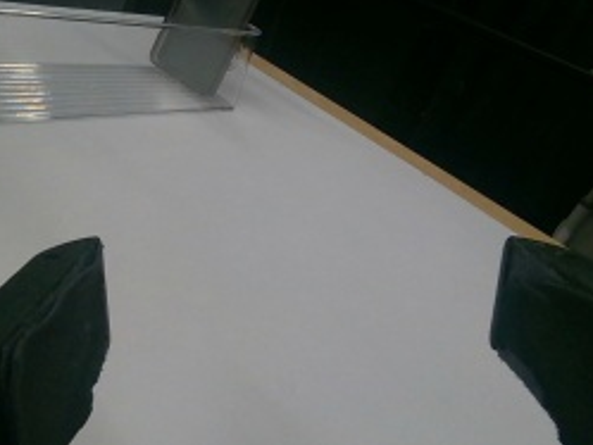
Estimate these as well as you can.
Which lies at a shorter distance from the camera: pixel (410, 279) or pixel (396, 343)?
Pixel (396, 343) is closest.
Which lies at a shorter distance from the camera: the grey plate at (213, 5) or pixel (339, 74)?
The grey plate at (213, 5) is closest.
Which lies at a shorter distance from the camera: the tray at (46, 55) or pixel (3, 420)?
Pixel (3, 420) is closest.
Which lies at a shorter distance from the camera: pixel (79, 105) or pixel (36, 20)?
Pixel (36, 20) is closest.
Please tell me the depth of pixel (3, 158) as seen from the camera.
That's 294 mm.
